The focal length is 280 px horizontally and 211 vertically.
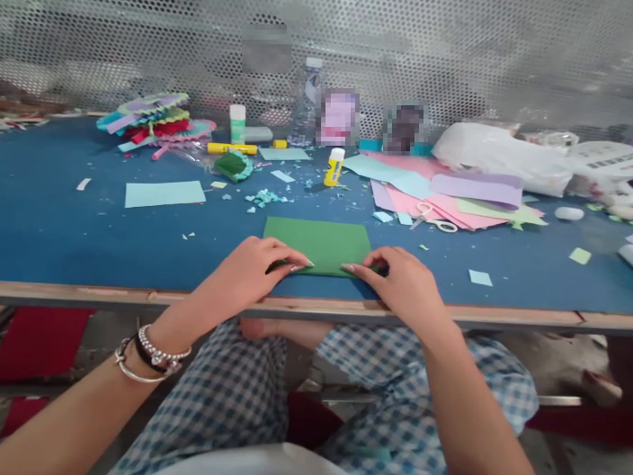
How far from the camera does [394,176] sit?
595mm

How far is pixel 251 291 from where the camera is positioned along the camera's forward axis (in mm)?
285

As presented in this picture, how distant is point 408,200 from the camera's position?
522 millimetres

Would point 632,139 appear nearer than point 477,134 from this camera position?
No

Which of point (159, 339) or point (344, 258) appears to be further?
point (344, 258)

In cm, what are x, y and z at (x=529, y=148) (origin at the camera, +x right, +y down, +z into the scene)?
(44.1, -24.5, 57.0)

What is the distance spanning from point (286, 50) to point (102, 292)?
657mm

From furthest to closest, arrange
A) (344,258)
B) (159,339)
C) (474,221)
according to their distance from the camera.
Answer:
(474,221) → (344,258) → (159,339)

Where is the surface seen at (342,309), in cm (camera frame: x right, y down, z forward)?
(2.8, 10.3, 32.5)

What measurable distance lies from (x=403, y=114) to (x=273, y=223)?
59.8cm

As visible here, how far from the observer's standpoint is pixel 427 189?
567 mm

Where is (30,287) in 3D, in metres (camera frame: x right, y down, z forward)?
(-0.278, 0.063, 0.274)

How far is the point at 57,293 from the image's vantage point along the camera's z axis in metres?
0.279

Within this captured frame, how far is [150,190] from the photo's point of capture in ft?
1.397

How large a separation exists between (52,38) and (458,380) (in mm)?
1009

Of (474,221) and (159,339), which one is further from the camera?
(474,221)

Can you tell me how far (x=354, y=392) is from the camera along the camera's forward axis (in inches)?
38.97

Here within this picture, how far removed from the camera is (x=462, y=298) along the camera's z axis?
35.8 cm

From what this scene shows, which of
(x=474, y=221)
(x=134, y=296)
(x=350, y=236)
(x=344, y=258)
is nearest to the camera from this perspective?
(x=134, y=296)

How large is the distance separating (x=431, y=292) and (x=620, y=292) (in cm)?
33.2

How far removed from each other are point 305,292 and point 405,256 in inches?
5.01

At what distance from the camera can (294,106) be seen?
0.618 meters

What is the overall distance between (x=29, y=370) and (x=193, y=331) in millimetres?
1101
